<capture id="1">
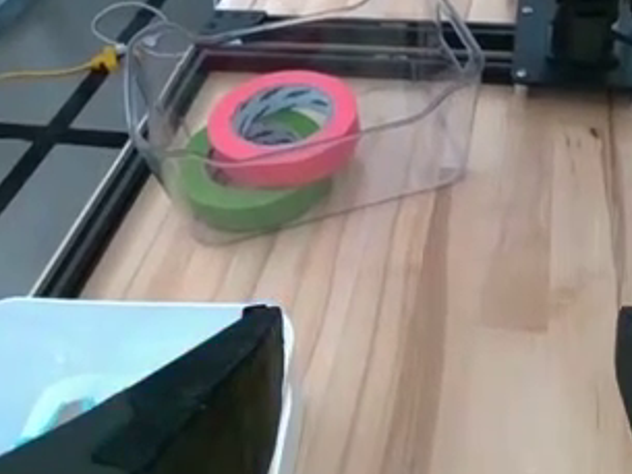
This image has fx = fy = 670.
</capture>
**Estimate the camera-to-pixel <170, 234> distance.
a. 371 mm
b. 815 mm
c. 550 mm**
c.

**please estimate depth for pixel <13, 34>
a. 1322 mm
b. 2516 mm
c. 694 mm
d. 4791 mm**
b.

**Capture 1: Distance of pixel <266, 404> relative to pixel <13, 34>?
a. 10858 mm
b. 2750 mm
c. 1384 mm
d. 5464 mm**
b.

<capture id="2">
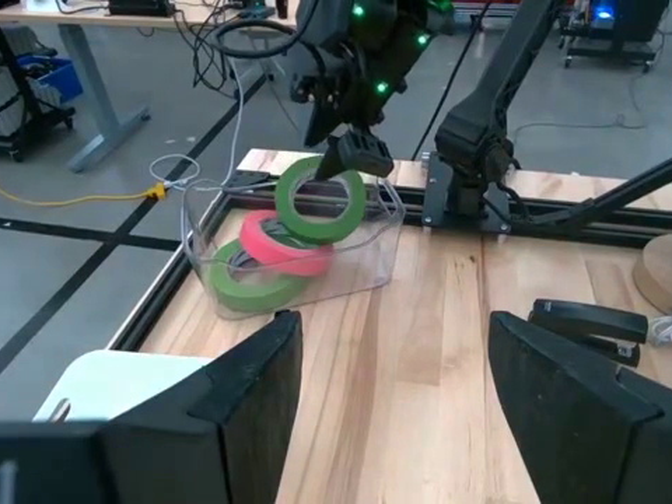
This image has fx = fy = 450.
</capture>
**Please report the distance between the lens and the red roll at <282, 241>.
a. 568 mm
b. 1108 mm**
a.

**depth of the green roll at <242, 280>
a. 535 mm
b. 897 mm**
a.

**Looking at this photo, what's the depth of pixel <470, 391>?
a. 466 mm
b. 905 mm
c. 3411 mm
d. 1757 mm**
a.

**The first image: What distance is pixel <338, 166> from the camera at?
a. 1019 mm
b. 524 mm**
b.

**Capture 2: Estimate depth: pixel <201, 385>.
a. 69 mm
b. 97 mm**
a.

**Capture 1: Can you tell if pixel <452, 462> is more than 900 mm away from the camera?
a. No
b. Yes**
a.

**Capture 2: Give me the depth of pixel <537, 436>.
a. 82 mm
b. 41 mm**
a.

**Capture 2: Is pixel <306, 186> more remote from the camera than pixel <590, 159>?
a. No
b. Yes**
a.

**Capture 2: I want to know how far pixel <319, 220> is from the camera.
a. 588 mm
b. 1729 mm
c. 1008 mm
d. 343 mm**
a.

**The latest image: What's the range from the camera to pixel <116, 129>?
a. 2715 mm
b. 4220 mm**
a.

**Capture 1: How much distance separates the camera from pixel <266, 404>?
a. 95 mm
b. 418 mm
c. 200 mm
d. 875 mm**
a.

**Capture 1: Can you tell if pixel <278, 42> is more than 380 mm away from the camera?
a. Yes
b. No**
a.

